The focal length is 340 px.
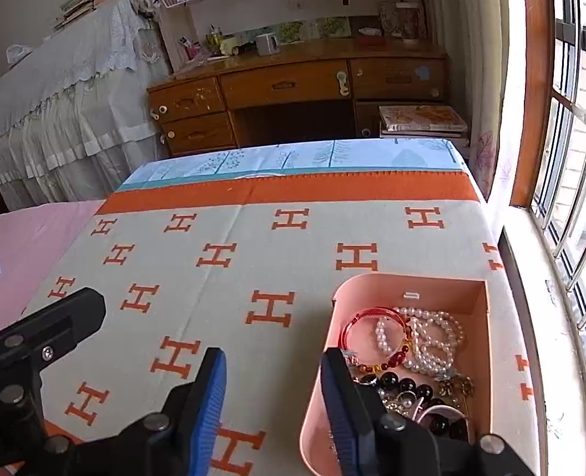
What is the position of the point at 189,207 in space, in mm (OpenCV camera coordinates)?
(-166, -51, 530)

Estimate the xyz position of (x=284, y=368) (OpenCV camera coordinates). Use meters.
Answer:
(-0.006, 0.115, 0.286)

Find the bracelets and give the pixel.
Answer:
(415, 336)

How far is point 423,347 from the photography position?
0.269 m

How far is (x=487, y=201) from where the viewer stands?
0.764 meters

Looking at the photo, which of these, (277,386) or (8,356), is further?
(277,386)

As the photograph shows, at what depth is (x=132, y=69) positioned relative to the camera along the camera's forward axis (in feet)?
4.229

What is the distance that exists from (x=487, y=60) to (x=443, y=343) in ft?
2.127

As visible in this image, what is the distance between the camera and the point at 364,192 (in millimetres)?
473

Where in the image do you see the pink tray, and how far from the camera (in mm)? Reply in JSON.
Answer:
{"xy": [415, 282], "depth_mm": 280}

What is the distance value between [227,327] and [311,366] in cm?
9.8

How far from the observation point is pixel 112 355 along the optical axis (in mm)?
322

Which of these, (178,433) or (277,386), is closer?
(178,433)

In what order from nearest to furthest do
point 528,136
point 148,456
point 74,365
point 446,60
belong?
1. point 148,456
2. point 74,365
3. point 528,136
4. point 446,60

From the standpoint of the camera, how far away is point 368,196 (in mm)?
463

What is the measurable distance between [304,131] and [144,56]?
0.844 meters

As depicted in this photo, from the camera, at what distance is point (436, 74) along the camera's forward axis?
100.2 cm

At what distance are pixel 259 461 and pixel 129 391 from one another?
0.155 metres

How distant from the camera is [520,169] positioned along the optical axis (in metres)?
0.848
